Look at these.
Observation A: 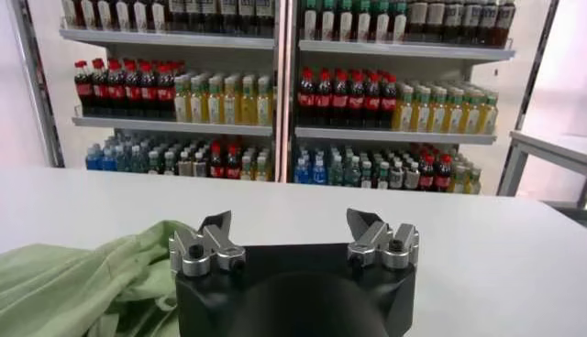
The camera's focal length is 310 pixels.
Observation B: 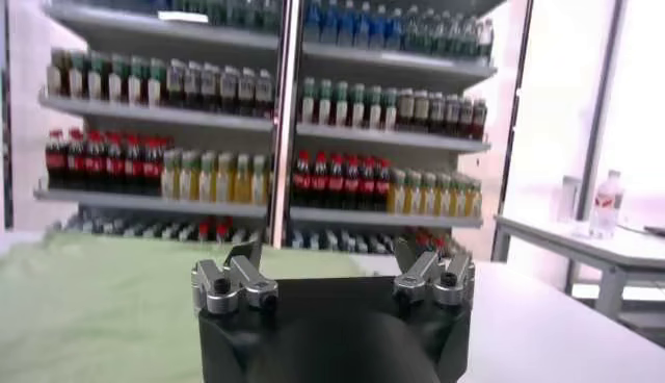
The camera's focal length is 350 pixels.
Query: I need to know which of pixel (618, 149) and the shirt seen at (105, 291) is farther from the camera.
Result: pixel (618, 149)
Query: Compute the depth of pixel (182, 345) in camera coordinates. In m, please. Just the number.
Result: 0.32
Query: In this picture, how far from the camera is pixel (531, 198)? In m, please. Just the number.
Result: 2.32
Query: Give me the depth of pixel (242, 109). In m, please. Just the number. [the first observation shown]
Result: 1.35
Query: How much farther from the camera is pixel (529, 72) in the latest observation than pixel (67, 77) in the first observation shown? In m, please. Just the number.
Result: 0.67
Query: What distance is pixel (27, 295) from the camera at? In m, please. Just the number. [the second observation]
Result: 0.39
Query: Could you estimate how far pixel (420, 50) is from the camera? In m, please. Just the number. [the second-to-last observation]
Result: 1.24
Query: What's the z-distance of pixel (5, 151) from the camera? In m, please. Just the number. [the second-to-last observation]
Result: 2.02
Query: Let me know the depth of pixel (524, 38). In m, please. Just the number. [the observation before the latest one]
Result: 1.22
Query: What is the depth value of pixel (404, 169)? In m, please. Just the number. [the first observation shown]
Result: 1.39
